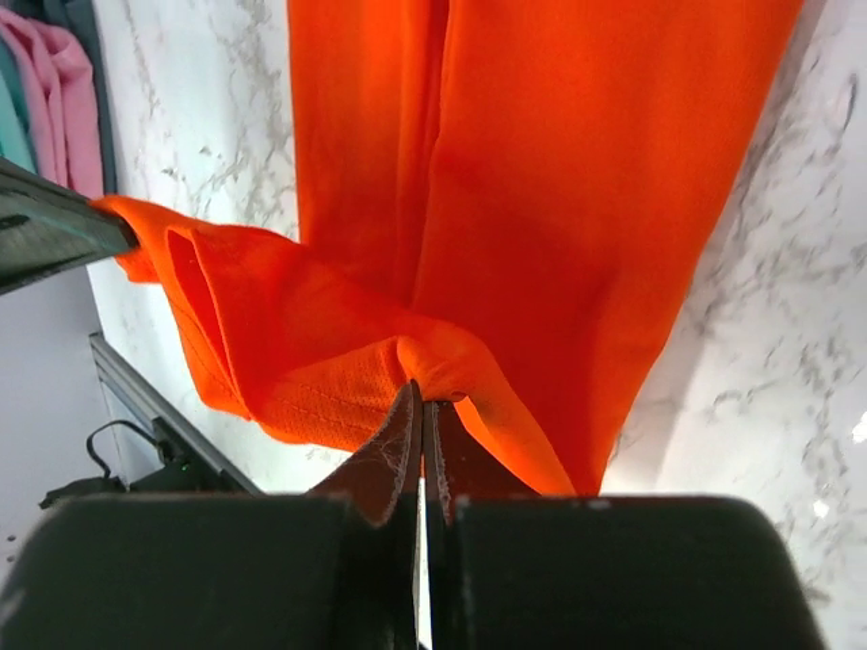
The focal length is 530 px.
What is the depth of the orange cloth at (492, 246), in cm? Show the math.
Physical size ≈ 20.4 cm
Edge pixels: (142, 246), (702, 246)
Apparent size = 702 − 142 = 560 px
Depth = focal length × physical size ÷ apparent size = 530 × 20.4 ÷ 560 = 19.3 cm
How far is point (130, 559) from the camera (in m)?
0.031
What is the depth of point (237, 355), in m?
0.166
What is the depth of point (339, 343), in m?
0.186
